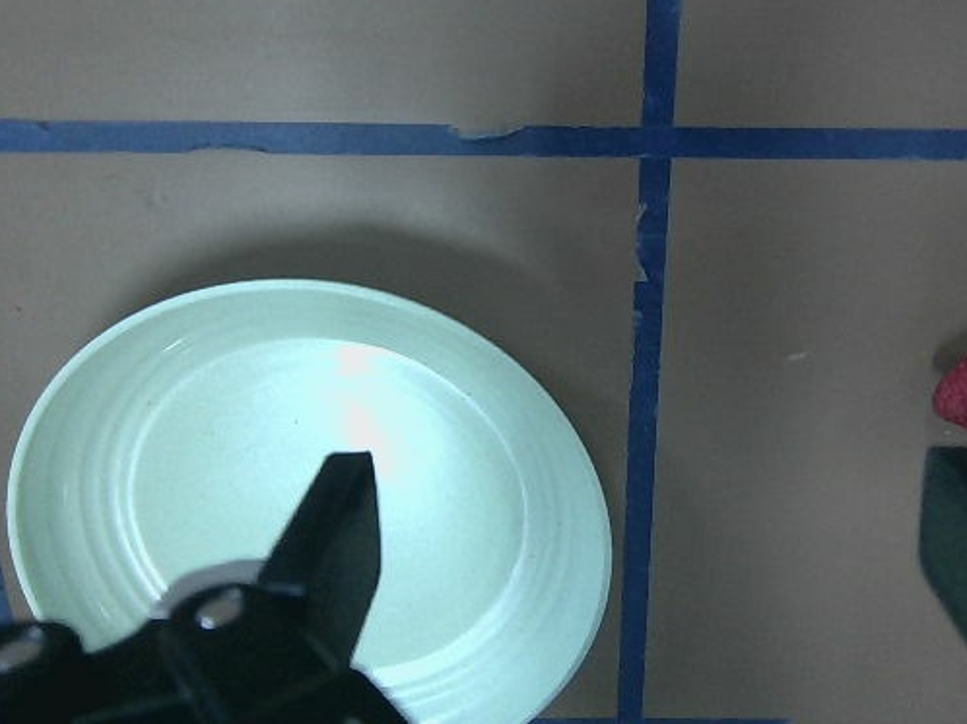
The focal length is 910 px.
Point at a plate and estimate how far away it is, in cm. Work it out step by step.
Pixel: (167, 453)
Edges: (28, 422), (611, 556)
Apparent size = sqrt((611 - 28)**2 + (556 - 422)**2) = 598 px
Real size ~ 18.7 cm
Distance = focal length * real size / apparent size = 910 * 18.7 / 598 = 28.5 cm
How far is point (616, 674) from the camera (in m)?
0.35
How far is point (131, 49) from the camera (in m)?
0.27
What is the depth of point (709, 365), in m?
0.30
